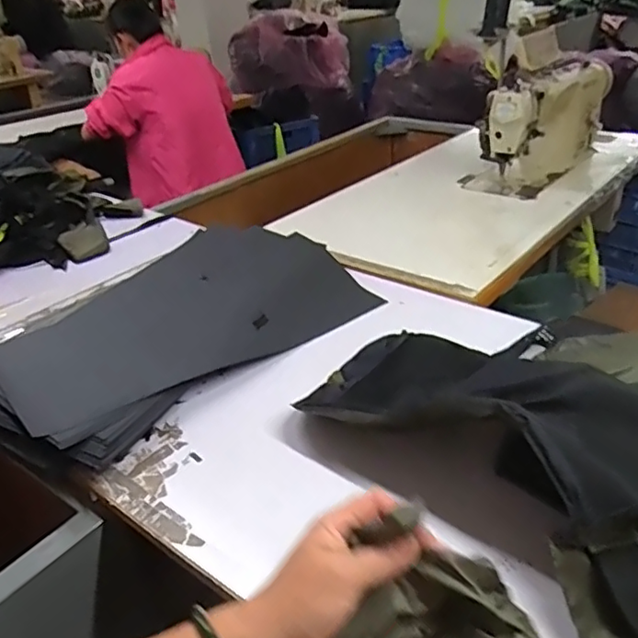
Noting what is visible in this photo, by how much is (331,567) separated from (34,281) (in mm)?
952

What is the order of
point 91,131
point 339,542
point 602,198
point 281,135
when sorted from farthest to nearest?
point 281,135 > point 91,131 > point 602,198 > point 339,542

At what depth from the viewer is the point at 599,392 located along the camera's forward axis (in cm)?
66.0

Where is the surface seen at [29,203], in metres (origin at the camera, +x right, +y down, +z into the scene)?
(-0.607, -0.242, 1.237)

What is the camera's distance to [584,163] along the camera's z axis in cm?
153.6

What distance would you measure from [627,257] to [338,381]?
4.689 ft

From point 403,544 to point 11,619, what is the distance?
0.450 metres

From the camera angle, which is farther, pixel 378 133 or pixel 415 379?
pixel 378 133

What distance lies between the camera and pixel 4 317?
1005mm

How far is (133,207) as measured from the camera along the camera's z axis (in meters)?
1.405

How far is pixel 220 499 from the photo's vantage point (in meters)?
0.674

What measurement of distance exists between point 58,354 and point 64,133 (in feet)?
4.732

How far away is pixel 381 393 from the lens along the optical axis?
2.575 feet

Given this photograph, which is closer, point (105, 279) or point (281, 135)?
point (105, 279)

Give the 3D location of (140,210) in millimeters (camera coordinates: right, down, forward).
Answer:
(-423, -258, 1394)

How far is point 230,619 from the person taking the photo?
35.7 cm

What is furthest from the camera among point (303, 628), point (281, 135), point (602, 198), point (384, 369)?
point (281, 135)

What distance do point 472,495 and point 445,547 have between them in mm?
346

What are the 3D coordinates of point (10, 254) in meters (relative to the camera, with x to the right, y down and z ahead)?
(-0.616, -0.130, 1.177)

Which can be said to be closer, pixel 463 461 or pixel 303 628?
pixel 303 628

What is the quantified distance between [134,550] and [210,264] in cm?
54.6

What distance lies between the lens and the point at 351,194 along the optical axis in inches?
55.42

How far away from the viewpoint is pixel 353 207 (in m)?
1.382
